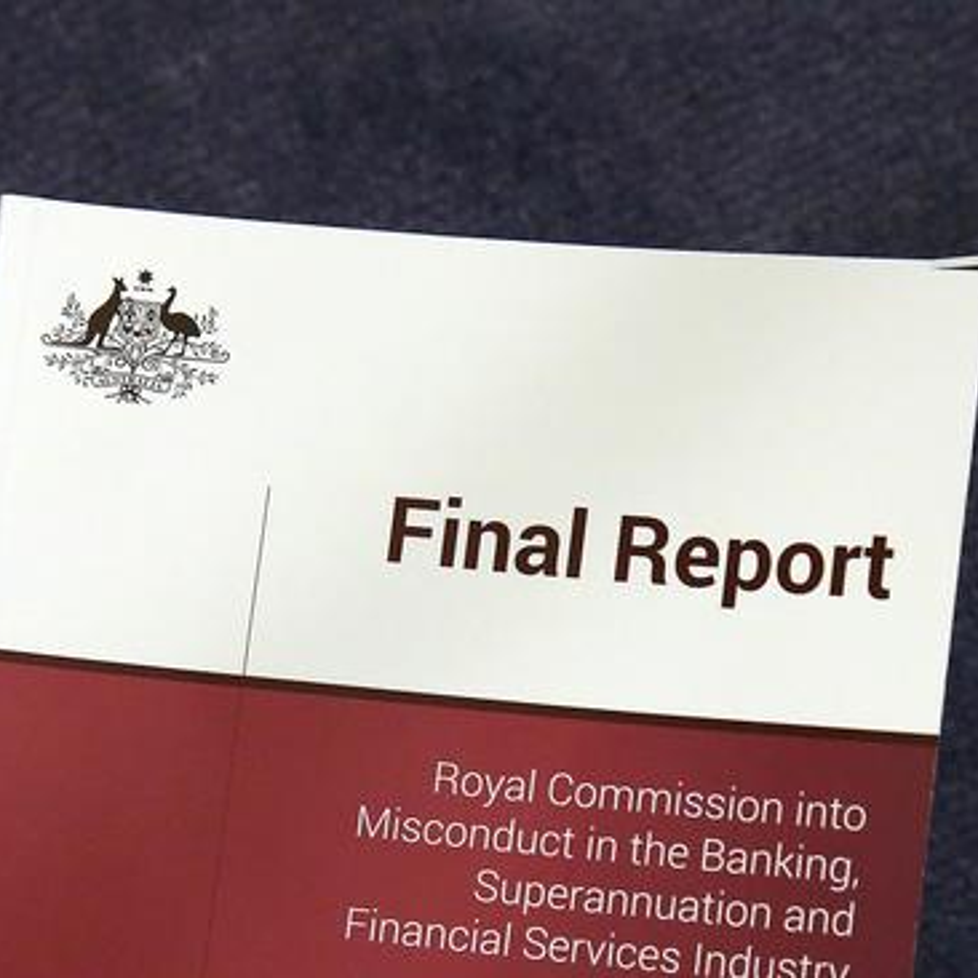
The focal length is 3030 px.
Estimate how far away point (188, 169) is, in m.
0.674
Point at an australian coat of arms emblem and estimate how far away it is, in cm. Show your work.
Position in the image: (137, 343)
Opposite edges: (41, 338), (228, 351)
Apparent span = √((228 − 41)² + (351 − 338)²) = 187 px
True span ≈ 3.6 cm
Depth = focal length × true span ÷ apparent span = 3030 × 3.6 ÷ 187 = 58.3 cm
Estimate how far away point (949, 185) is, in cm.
66.6
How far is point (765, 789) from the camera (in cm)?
56.3
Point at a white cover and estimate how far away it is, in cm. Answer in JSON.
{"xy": [479, 431], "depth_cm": 57.5}
